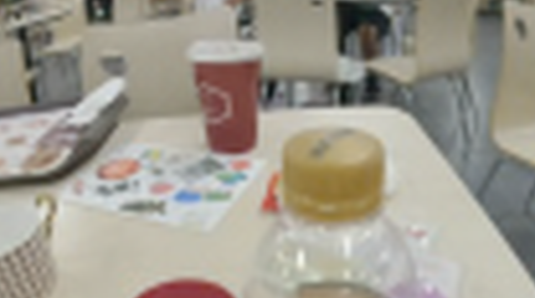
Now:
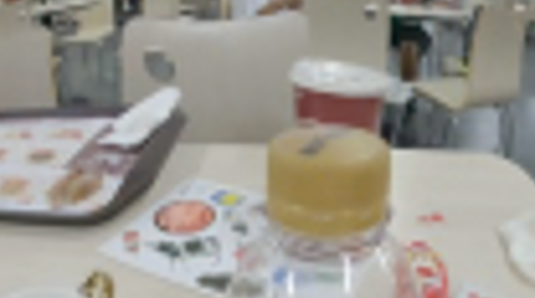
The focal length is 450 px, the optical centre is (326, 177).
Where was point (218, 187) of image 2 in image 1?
[147, 147]
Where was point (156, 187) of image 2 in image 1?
[102, 151]
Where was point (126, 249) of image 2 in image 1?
[74, 192]
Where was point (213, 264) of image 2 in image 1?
[132, 196]
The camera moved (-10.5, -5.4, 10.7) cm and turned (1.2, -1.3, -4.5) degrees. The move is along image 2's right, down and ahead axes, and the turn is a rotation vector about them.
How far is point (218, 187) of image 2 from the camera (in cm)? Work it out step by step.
In image 1: (147, 147)
Lens distortion: too large to triangulate
Depth by eye ≈ 45.1 cm
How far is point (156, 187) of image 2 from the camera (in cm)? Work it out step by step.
In image 1: (102, 151)
Lens distortion: too large to triangulate
Depth by eye ≈ 44.4 cm
